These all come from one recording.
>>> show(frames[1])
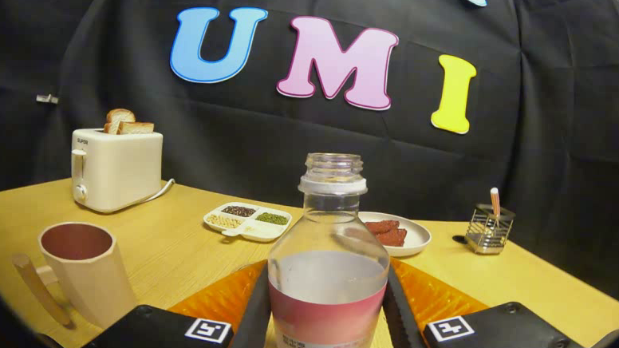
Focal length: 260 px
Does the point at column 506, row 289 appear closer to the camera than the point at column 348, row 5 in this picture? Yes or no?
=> yes
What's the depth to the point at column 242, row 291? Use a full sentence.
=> From where the picture was taken, the point at column 242, row 291 is about 109 millimeters away.
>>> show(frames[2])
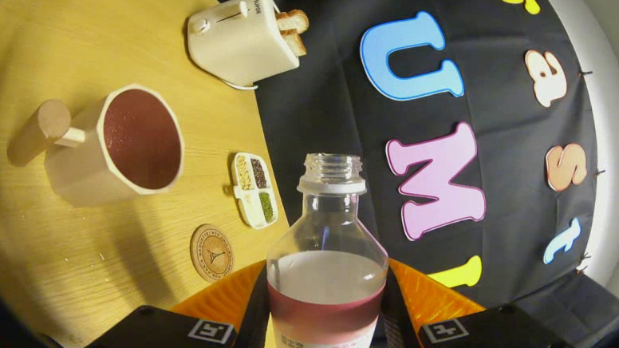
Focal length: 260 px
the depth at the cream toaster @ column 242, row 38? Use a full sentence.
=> Relative to the camera, the cream toaster @ column 242, row 38 sits at a depth of 340 millimeters.
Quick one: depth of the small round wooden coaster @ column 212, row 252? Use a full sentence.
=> Measured from the camera, the small round wooden coaster @ column 212, row 252 is 297 millimeters away.
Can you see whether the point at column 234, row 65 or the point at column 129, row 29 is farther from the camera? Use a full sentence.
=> Of the point at column 234, row 65 and the point at column 129, row 29, the one with the larger depth is the point at column 234, row 65.
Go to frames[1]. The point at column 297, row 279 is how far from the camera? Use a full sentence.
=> Along the camera's viewing axis, the point at column 297, row 279 is 107 millimeters out.
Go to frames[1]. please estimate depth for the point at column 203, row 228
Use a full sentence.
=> From the lens, the point at column 203, row 228 is about 391 millimeters away.
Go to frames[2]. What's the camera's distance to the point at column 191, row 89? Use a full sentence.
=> Seen from the camera, the point at column 191, row 89 lies at a depth of 371 millimeters.
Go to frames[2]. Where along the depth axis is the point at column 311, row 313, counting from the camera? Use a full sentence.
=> The camera is separated from the point at column 311, row 313 by 101 millimeters.
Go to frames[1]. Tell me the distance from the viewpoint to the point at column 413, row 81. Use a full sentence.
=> The camera is separated from the point at column 413, row 81 by 701 millimeters.
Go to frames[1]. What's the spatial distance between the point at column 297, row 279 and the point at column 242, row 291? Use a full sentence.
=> As the crow flies, the point at column 297, row 279 to the point at column 242, row 291 is 29 millimeters.
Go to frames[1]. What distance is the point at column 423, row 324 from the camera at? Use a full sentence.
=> Looking through the camera, the point at column 423, row 324 is about 76 millimeters away.
